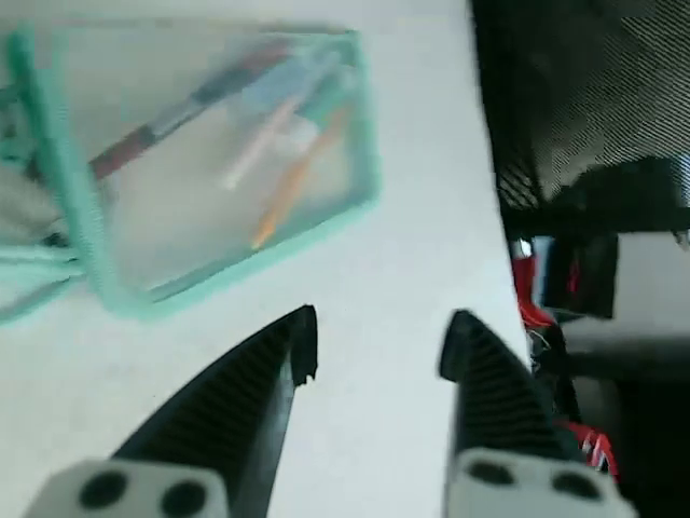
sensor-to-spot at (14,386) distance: 20.5 cm
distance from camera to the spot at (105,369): 23.2 cm
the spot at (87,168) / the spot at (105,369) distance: 9.6 cm
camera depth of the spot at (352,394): 34.8 cm
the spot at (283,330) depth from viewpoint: 12.1 cm
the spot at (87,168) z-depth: 23.4 cm
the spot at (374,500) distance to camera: 35.2 cm
